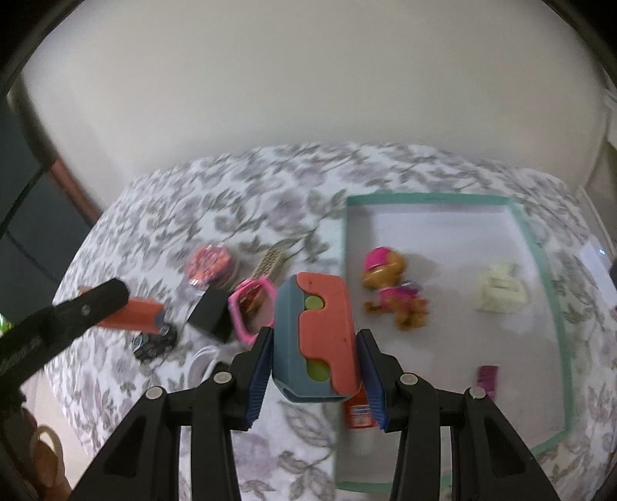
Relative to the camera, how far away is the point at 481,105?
0.858 feet

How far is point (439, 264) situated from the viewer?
0.226 metres

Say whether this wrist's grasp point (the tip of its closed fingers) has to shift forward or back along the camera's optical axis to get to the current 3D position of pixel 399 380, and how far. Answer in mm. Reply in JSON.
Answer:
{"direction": "back", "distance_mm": 53}

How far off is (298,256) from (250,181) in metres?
0.203

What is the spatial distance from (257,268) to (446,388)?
22.5cm

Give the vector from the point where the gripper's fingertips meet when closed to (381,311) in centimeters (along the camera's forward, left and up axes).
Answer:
(8.0, -6.2, -0.1)

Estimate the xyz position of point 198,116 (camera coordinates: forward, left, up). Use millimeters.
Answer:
(436, 277, 375)

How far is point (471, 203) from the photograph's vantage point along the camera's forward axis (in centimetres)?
24.3

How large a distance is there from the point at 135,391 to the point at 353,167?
452mm

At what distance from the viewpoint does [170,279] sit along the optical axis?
11.78 inches

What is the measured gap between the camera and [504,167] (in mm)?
297

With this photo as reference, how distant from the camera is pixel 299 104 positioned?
379mm

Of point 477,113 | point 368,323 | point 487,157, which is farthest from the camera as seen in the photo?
point 487,157

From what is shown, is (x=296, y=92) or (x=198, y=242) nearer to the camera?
(x=198, y=242)

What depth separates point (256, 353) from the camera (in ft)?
0.310

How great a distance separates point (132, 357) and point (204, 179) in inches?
14.61

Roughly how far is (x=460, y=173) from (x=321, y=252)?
0.265 metres

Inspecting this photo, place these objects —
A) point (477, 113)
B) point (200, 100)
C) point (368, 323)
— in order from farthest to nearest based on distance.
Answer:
point (200, 100) > point (477, 113) > point (368, 323)

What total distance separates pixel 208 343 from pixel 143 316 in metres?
0.127

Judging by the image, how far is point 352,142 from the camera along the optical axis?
39.6 centimetres

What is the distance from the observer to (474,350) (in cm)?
17.1

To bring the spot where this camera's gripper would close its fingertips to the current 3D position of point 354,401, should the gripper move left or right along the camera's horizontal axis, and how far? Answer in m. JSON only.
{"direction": "right", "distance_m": 0.031}

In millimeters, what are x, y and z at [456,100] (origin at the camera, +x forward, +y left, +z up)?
(277, -253, 300)

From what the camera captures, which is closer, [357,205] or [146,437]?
[146,437]

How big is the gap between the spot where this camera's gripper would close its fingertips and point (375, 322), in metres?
0.098

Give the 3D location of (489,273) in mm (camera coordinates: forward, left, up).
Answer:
(182, -169, -2)
